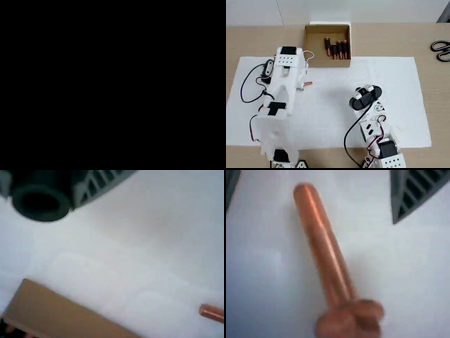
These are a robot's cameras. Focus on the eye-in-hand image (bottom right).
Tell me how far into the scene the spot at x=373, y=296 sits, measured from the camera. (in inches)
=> about 7.0 inches
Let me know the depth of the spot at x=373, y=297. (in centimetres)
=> about 17.7 centimetres
